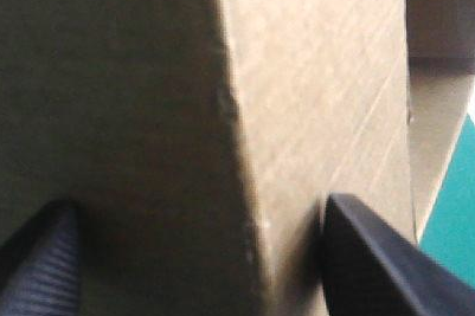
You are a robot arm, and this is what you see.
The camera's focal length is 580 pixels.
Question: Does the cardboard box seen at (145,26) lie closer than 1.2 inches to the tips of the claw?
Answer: Nope

